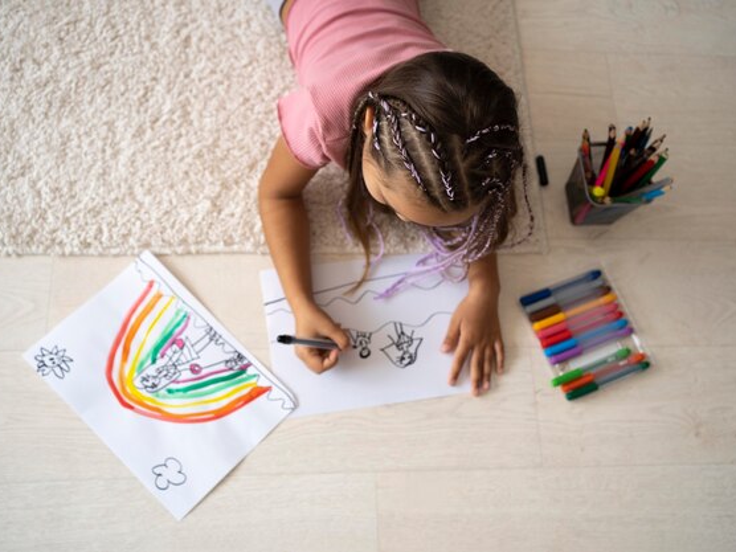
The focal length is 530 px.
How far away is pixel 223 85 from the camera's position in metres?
0.76

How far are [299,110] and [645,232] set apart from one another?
51cm

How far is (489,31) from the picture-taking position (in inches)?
32.1

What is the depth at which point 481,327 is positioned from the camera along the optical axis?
665 millimetres

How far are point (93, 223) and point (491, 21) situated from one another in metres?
0.65

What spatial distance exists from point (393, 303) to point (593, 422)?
29 centimetres

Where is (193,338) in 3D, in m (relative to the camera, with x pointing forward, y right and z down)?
(0.67, -0.22, 0.08)

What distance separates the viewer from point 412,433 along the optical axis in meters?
0.65

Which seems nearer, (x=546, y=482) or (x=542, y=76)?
(x=546, y=482)

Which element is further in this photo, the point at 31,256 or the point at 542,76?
the point at 542,76

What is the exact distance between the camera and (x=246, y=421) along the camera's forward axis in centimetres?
64

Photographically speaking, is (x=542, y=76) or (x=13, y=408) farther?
(x=542, y=76)

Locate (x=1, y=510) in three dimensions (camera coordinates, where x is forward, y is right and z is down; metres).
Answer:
(0.61, -0.41, 0.26)

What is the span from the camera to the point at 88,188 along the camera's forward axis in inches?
27.9

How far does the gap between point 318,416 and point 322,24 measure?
1.56ft

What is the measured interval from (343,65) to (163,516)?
54cm

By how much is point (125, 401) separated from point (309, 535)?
269mm

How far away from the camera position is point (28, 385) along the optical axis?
0.64 meters

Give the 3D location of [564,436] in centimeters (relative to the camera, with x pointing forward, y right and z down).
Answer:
(66, 25, 20)

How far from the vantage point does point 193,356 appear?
0.66 m

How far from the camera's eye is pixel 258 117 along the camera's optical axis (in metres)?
0.75
